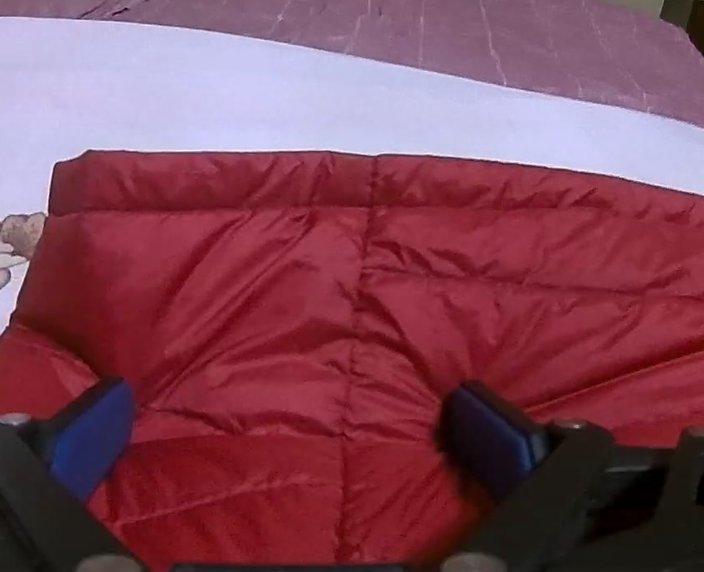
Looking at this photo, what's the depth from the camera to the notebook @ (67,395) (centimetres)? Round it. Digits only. no notebook in this image
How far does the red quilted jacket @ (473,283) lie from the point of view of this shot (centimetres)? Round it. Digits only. 16
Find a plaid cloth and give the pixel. not found
